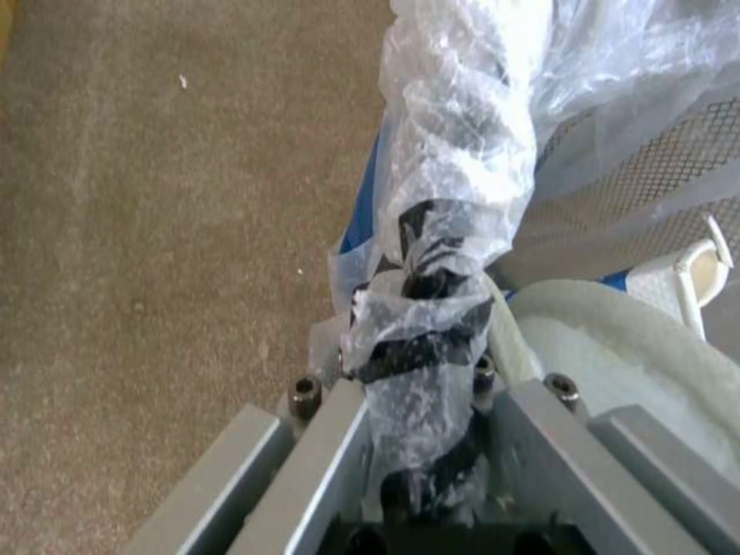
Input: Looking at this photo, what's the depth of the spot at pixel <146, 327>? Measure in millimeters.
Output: The depth is 336 mm.
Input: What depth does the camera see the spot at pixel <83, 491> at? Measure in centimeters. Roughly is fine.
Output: That's 28 cm.
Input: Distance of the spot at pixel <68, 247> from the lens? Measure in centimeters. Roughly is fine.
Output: I'd say 34 cm.
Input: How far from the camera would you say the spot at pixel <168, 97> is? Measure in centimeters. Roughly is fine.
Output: Looks like 43 cm.
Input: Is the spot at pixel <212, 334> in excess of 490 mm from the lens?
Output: No
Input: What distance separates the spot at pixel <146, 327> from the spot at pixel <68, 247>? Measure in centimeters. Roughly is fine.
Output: About 10 cm, straight-line.
